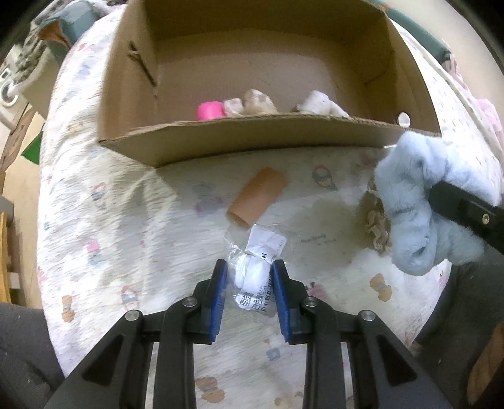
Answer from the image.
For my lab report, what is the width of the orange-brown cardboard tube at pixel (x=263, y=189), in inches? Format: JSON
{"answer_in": 1.0}
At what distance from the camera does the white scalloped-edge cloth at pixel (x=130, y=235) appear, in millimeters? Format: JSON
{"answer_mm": 131}
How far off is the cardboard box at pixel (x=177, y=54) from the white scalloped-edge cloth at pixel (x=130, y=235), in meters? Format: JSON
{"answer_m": 0.201}
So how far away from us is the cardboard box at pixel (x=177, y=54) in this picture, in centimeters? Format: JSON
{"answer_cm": 15.4}
